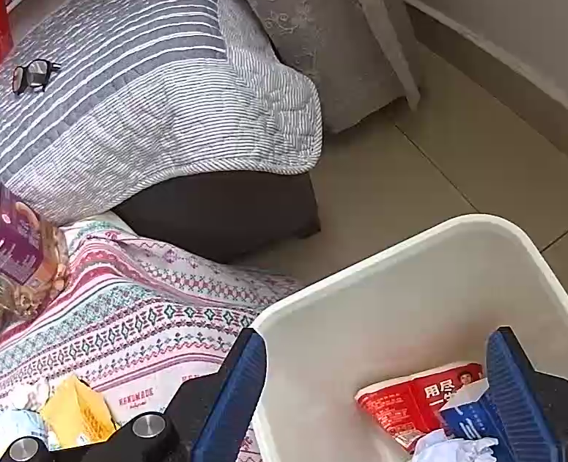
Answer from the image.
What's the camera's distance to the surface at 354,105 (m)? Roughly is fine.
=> 0.68 metres
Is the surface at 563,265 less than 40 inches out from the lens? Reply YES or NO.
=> YES
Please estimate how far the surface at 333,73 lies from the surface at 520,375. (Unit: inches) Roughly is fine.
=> 24 inches
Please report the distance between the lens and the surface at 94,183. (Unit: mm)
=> 473 millimetres
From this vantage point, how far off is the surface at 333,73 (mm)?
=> 633 millimetres
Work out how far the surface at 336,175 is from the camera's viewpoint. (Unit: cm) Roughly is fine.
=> 73 centimetres
